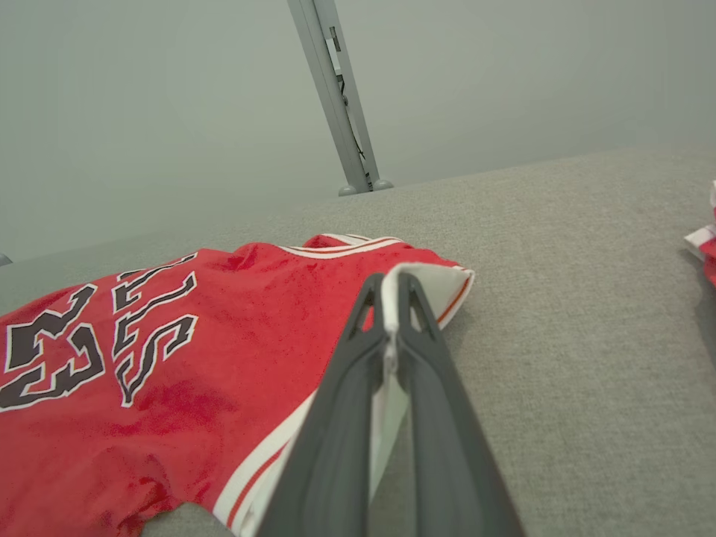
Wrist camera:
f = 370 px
the garment at (181, 358) further from lens than the surface at (544, 487) yes
Which of the surface at (459, 85) and the surface at (544, 357) is the camera farther from? the surface at (459, 85)
Figure out the depth difference between the surface at (309, 37) and the closer surface at (154, 353) 35.6 cm
I need to know if the surface at (228, 377) is closer than 30 cm to the camera. yes
